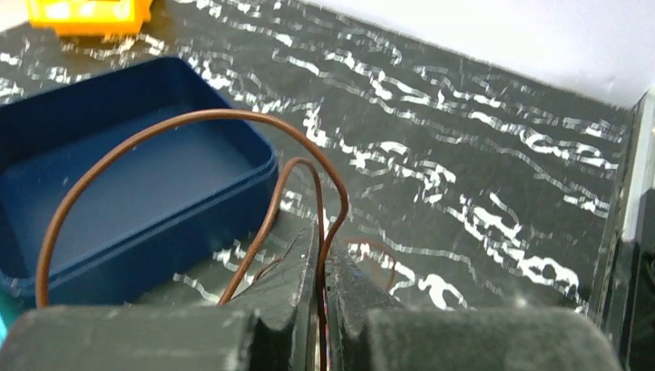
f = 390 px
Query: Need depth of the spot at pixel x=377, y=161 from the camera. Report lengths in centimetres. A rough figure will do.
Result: 37 centimetres
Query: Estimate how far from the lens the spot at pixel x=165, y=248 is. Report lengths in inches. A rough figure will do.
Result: 10 inches
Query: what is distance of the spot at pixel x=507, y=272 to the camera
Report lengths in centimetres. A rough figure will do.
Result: 30 centimetres
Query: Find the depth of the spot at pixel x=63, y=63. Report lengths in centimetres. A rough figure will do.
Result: 45 centimetres
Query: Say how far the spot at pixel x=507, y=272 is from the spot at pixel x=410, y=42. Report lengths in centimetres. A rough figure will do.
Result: 35 centimetres
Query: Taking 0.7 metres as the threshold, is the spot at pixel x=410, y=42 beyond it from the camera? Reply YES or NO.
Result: NO
